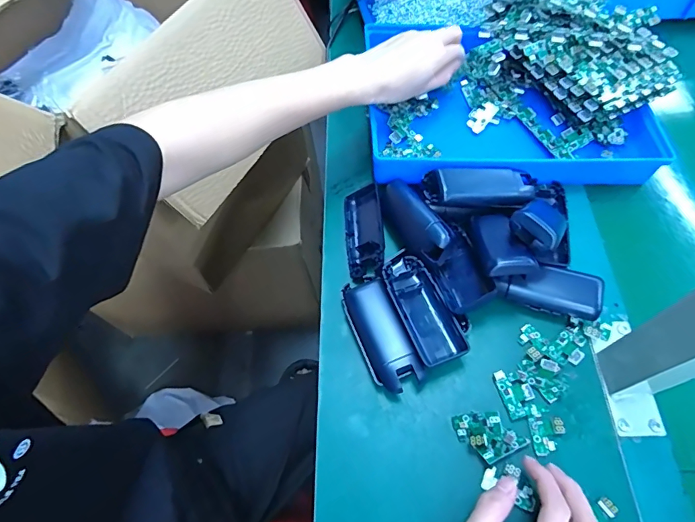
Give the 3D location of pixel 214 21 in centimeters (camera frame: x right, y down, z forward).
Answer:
(-15.9, -28.5, 51.6)

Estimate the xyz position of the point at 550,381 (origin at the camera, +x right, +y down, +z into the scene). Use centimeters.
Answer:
(17.3, 10.3, 36.9)

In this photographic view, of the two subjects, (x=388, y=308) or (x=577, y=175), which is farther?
(x=577, y=175)

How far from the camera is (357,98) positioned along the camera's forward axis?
43.8cm

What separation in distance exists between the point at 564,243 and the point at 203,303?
1.000m

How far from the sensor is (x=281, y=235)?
0.838m

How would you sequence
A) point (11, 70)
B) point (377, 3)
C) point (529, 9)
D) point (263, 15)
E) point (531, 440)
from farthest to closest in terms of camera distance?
point (11, 70), point (377, 3), point (263, 15), point (529, 9), point (531, 440)

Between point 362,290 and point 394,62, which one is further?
point 394,62

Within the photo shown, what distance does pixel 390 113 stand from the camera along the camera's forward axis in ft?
1.680

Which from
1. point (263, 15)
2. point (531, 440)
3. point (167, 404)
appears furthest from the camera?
point (167, 404)

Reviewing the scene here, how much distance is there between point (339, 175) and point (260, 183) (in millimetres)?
334

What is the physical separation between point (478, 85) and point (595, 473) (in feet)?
1.434

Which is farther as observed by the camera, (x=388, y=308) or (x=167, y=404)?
(x=167, y=404)

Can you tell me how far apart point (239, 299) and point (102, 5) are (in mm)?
730

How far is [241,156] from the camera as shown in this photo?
1.308ft

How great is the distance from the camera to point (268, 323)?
3.993 ft

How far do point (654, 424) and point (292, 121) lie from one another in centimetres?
40.9

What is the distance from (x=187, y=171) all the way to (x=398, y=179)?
0.707ft

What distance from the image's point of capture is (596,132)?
50.1 cm

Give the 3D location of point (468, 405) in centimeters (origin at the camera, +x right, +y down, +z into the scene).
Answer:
(10.6, 12.6, 37.6)

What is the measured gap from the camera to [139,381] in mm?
1191

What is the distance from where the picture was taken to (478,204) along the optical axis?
1.445 ft

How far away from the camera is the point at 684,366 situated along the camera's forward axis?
0.950 feet
